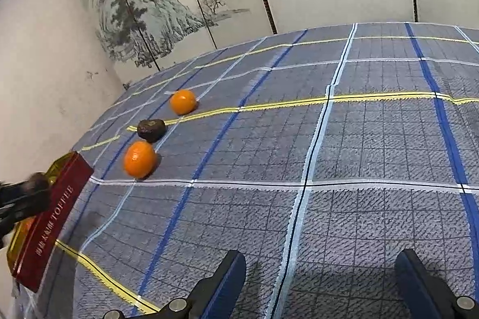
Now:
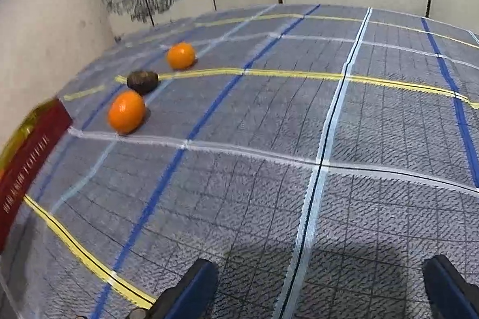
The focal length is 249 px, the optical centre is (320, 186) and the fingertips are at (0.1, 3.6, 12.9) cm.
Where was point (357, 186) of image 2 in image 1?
[337, 199]
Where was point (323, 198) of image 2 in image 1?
[306, 216]
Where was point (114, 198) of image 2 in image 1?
[135, 235]
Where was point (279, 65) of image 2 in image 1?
[269, 98]
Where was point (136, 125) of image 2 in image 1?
[148, 170]
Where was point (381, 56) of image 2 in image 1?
[364, 72]
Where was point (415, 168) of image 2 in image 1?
[392, 176]
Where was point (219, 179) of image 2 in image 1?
[220, 211]
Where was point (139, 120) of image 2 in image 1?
[150, 166]
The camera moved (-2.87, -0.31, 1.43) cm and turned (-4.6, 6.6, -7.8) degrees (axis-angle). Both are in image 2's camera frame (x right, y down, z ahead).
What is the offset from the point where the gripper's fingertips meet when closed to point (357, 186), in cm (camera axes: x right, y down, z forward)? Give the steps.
Same point in image 1: (337, 199)
Lens distortion: small
Corrected for the turn = (337, 199) rotated by (4.6, -6.6, 7.8) degrees = (308, 179)
Shift in x = 308 − 357 = -49 px
Pixels from centre = 308 − 320 = -12 px
Depth = (focal length × move right − pixels from centre × move ahead) ÷ shift = (249 × (-2.87) − (-12) × 1.43) ÷ (-49) = (-714.63 − (-17.16)) ÷ (-49) = -697.47 ÷ (-49) = 14.2 cm
Right of the camera = (x − centre x) × depth ÷ focal length = (357 − 320) × 14.2 ÷ 249 = 2.1 cm
Down from the camera = (y − centre y) × depth ÷ focal length = (186 − 186) × 14.2 ÷ 249 = 0.0 cm
From the fingertips = (right, down, depth) − fingertips = (2.1, 0.0, 14.2) − (0.1, 3.6, 12.9) = (2.0, -3.6, 1.3) cm
Would the fingertips close on that exact spot? no
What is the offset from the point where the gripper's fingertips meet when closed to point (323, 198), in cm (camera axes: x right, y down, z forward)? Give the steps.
Same point in image 1: (306, 216)
Lens distortion: small
Corrected for the turn = (306, 216) rotated by (4.6, -6.6, 7.8) degrees = (275, 192)
Shift in x = 275 − 323 = -48 px
Pixels from centre = 275 − 320 = -45 px
Depth = (focal length × move right − pixels from centre × move ahead) ÷ shift = (249 × (-2.87) − (-45) × 1.43) ÷ (-48) = (-714.63 − (-64.35)) ÷ (-48) = -650.28 ÷ (-48) = 13.5 cm
Right of the camera = (x − centre x) × depth ÷ focal length = (323 − 320) × 13.5 ÷ 249 = 0.2 cm
Down from the camera = (y − centre y) × depth ÷ focal length = (198 − 186) × 13.5 ÷ 249 = 0.7 cm
From the fingertips = (right, down, depth) − fingertips = (0.2, 0.7, 13.5) − (0.1, 3.6, 12.9) = (0.1, -2.9, 0.6) cm
Would the fingertips close on that exact spot? no
